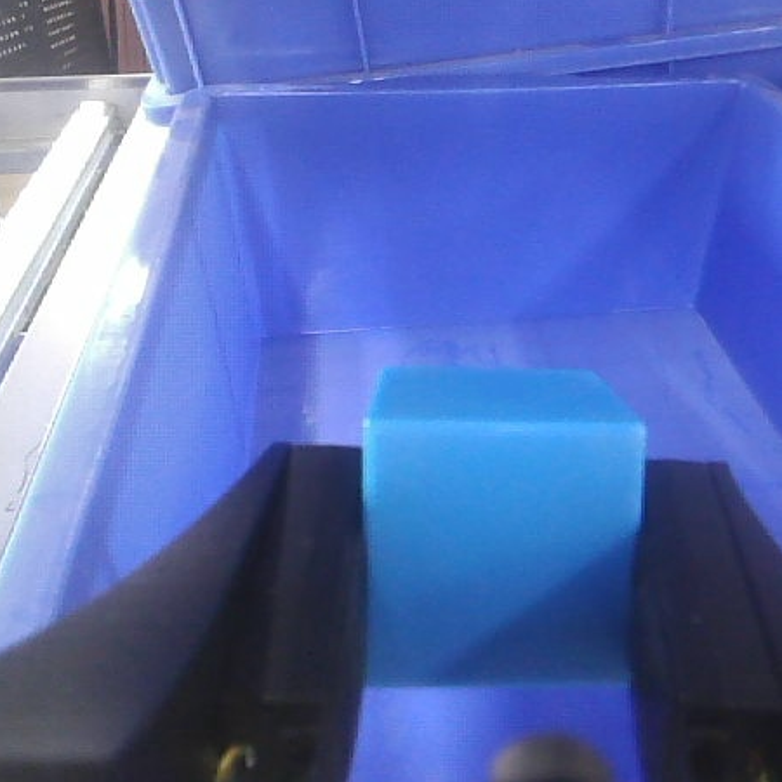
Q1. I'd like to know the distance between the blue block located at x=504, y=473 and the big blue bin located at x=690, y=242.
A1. approx. 519 millimeters

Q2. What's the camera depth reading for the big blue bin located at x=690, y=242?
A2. approx. 591 millimeters

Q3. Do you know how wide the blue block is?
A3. approx. 32 millimeters

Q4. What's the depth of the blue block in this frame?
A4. approx. 99 millimeters

